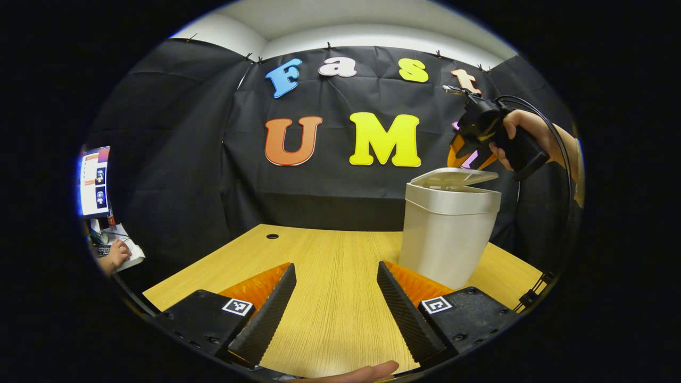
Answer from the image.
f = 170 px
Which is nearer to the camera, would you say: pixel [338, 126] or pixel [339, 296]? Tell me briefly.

pixel [339, 296]

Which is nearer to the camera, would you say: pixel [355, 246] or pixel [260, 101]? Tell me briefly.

pixel [355, 246]

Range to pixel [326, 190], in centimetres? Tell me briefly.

73.5cm.

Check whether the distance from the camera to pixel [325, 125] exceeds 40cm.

yes

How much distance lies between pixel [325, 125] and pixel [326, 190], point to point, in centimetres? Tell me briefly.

34.8cm

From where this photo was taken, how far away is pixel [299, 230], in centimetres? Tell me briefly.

Around 71.5cm.

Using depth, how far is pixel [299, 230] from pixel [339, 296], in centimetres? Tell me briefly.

It comes to 43.8cm.

